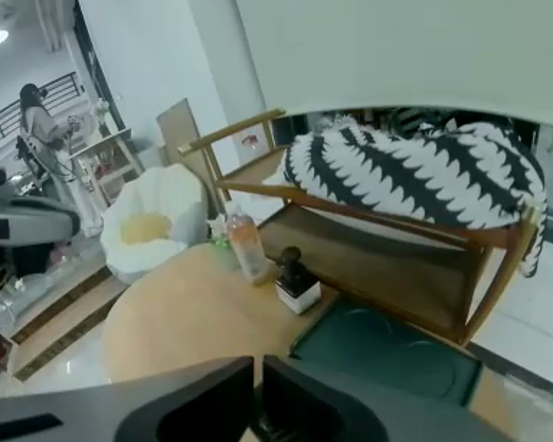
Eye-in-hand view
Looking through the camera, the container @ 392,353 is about 29 cm away.
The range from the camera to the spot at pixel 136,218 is 147 cm.
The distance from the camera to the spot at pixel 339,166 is 29 cm.
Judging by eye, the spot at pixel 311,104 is 87 cm from the camera.
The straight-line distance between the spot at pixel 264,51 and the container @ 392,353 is 115 cm.
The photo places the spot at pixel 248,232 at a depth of 45 cm.
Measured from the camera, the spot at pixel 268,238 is 74 cm away.
